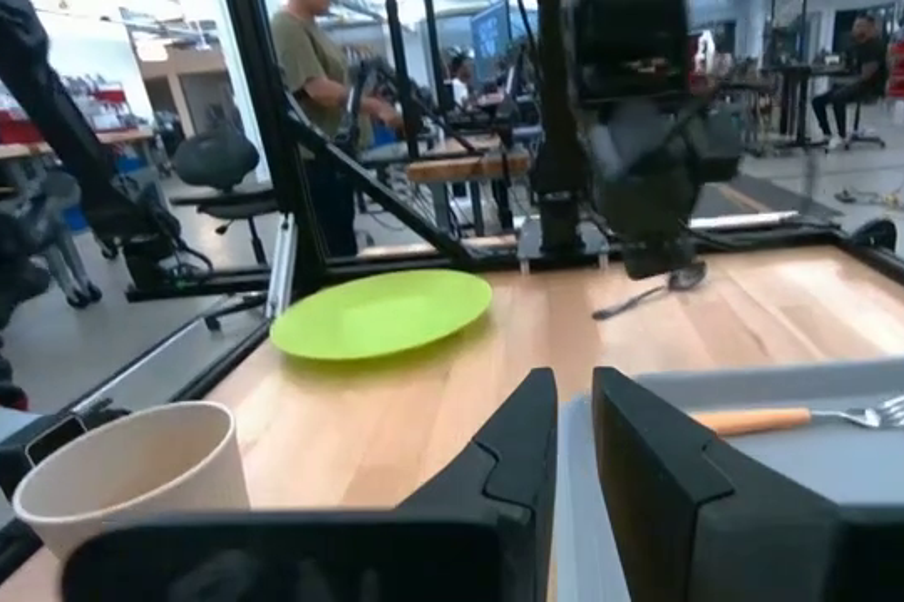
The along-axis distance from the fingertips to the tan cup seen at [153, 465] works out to 12 centimetres.
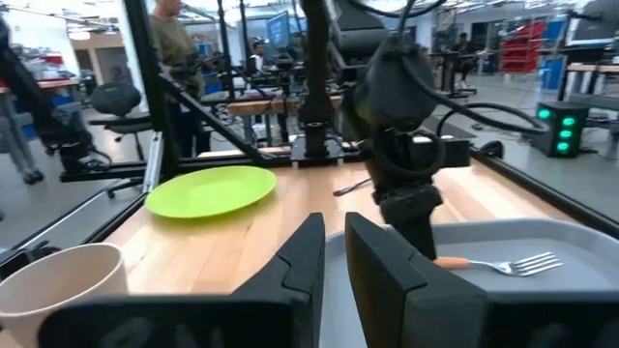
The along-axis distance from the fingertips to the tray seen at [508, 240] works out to 26 centimetres.
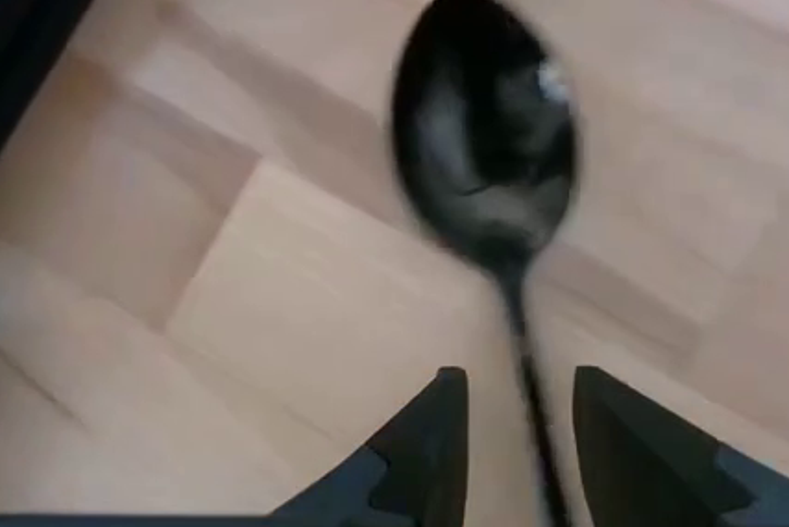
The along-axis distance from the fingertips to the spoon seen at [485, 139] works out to 4 centimetres.
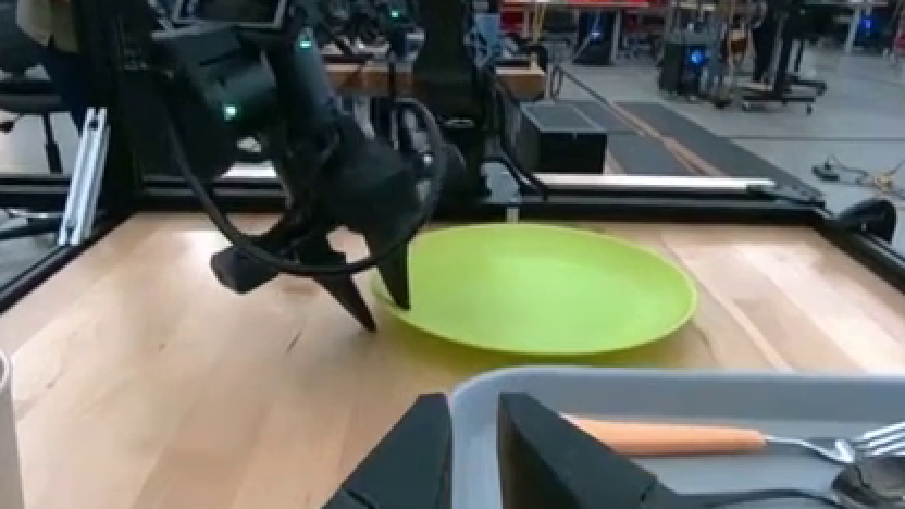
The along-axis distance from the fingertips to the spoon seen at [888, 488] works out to 19 centimetres.
